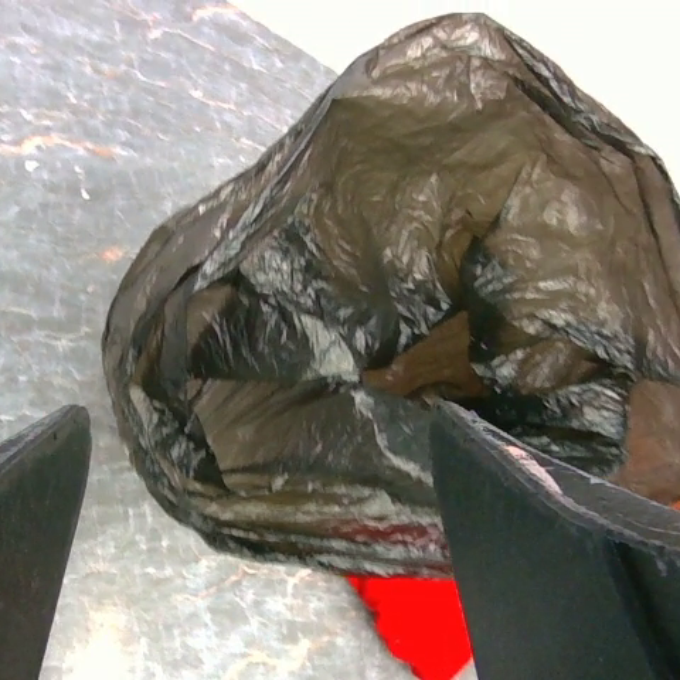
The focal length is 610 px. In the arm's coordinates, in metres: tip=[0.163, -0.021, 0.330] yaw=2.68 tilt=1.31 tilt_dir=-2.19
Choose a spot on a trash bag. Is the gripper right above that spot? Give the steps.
Trash bag: at (444, 255)
Going straight down, the gripper lands at: (17, 526)
Offset right in the image ~ 0.151 m
Offset up in the image ~ 0.121 m
Image right, in the arm's axes = (cos(yaw), sin(yaw)) = (cos(2.68), sin(2.68)) = (-0.895, 0.445)
Image up, in the arm's axes = (-sin(yaw), cos(yaw)) = (-0.445, -0.895)
Move = offset right * image right + offset up * image up = 0.151 * (-0.895, 0.445) + 0.121 * (-0.445, -0.895) = (-0.189, -0.041) m
Goal = tip + move = (0.163, -0.021) + (-0.189, -0.041) = (-0.026, -0.062) m
Length of the move = sqrt((-0.189)**2 + (-0.041)**2) = 0.193 m
Lined up (within 0.02 m)? 0.193 >= 0.02, so no
